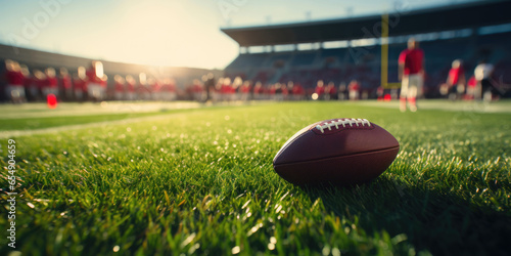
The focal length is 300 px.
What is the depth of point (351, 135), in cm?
63.4
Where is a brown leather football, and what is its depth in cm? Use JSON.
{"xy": [336, 153], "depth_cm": 61.5}
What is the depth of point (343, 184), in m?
0.643
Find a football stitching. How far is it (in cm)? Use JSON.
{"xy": [342, 123], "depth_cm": 64.0}
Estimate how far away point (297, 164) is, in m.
0.619
